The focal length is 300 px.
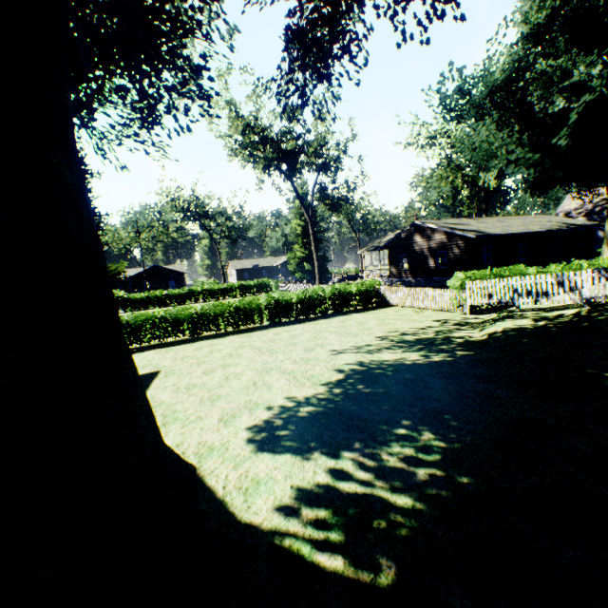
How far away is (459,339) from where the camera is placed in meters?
11.8

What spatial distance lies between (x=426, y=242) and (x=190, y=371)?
85.0ft

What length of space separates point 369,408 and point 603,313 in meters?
9.31

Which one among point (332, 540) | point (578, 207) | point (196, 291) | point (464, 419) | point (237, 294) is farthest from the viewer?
point (578, 207)

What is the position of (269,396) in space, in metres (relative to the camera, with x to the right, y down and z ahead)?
(-0.94, 2.52, 8.28)

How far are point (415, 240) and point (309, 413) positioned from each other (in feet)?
91.0

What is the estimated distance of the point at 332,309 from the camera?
20.4m

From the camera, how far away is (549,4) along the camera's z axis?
15.4 metres

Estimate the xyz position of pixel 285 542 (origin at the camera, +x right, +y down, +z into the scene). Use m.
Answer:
(-0.23, 3.00, 3.82)

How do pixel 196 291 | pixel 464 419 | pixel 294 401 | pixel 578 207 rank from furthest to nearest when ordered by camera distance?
pixel 578 207 > pixel 196 291 > pixel 294 401 > pixel 464 419

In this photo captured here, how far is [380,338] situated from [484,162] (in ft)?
85.2

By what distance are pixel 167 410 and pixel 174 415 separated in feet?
1.47

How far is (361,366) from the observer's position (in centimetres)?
994

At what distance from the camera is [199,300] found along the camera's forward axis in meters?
41.7

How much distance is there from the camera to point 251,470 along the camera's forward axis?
17.3 ft

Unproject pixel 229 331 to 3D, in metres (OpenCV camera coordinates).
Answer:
(-4.51, 1.64, 18.38)

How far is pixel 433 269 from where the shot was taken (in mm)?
29250

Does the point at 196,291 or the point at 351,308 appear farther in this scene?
the point at 196,291

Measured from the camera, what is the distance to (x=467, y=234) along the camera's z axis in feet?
81.4

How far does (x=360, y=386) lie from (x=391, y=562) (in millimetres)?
5000

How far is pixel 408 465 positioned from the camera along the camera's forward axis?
16.4ft

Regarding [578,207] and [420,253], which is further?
[578,207]

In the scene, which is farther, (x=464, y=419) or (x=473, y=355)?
(x=473, y=355)
